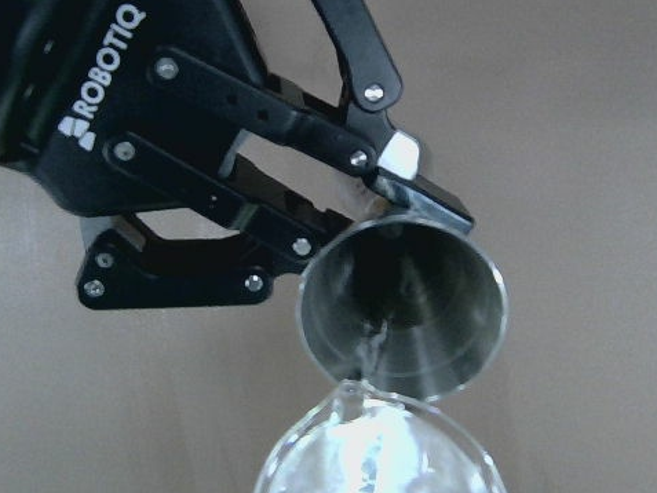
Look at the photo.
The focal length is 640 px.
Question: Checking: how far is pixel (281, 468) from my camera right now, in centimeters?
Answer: 13.8

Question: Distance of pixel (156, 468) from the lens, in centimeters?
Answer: 46.5

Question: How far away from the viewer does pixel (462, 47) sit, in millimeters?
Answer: 348

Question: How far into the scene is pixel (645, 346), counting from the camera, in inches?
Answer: 15.2

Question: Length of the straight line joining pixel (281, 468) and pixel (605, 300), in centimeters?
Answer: 29.9

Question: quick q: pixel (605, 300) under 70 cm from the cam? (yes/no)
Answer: Yes.

